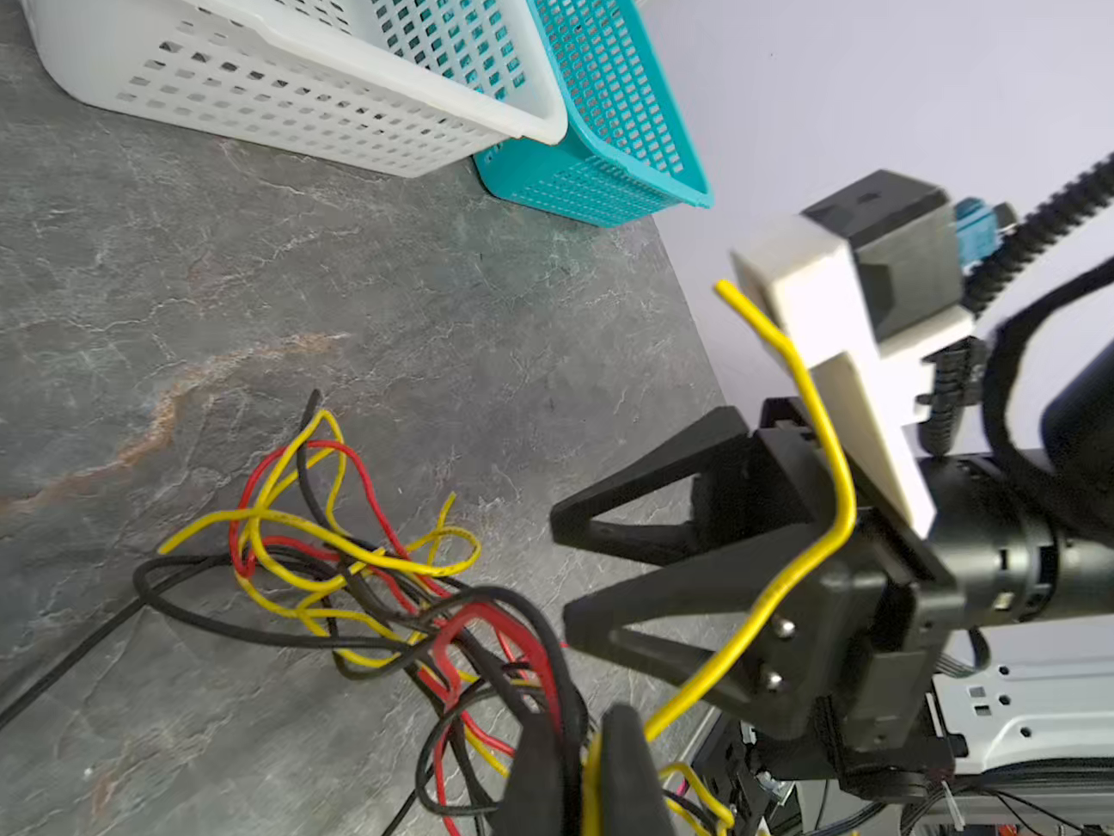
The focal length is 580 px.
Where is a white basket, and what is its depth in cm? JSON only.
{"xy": [240, 56], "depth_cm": 22.1}
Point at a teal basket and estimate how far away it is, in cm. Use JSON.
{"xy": [623, 168], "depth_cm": 40.9}
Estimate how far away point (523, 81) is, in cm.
36.3
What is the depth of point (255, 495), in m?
0.24
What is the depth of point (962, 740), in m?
0.36
